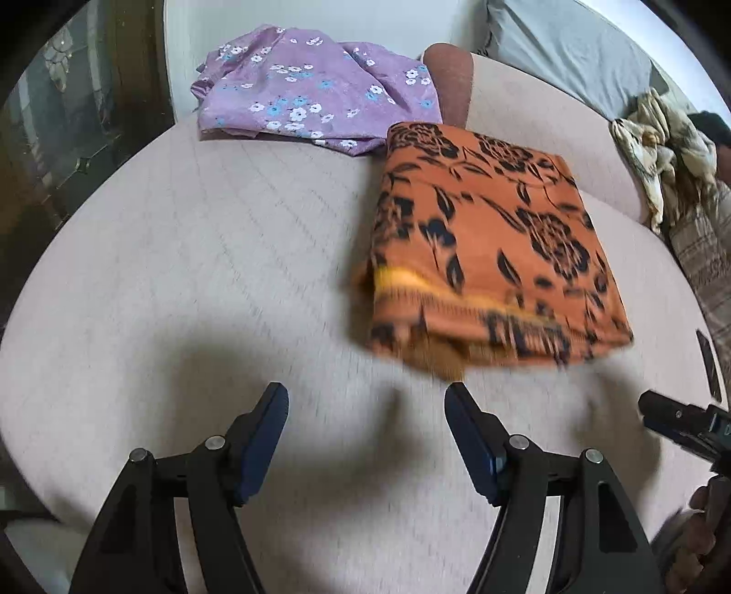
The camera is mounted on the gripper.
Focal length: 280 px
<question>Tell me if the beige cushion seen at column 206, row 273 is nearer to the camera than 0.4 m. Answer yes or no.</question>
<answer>Yes</answer>
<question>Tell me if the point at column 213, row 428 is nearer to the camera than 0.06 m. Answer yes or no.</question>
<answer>No</answer>
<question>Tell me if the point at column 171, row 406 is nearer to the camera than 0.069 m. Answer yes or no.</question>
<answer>No</answer>
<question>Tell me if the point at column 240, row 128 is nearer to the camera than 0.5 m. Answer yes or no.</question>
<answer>Yes</answer>
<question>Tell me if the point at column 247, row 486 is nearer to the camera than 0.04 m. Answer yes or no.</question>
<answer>No</answer>
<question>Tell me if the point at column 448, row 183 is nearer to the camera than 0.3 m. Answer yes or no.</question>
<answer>Yes</answer>
